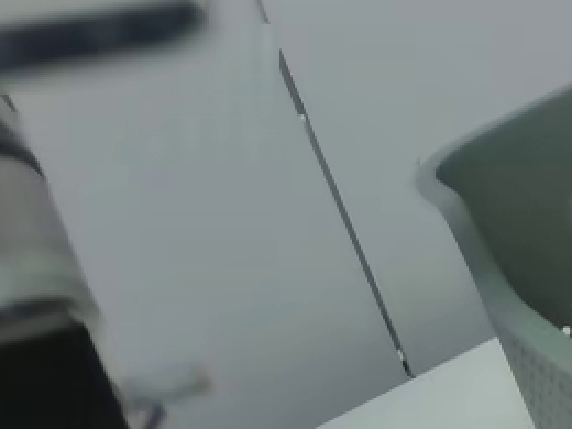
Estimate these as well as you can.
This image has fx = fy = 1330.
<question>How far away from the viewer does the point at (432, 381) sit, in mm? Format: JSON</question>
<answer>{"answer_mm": 803}</answer>
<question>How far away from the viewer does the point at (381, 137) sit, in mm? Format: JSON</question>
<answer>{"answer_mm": 867}</answer>
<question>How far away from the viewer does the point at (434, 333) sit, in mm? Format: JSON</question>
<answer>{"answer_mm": 903}</answer>
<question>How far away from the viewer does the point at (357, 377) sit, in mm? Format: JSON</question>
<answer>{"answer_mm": 904}</answer>
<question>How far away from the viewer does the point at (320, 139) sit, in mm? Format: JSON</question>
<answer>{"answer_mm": 863}</answer>
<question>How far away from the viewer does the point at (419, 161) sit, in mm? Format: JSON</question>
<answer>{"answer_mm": 874}</answer>
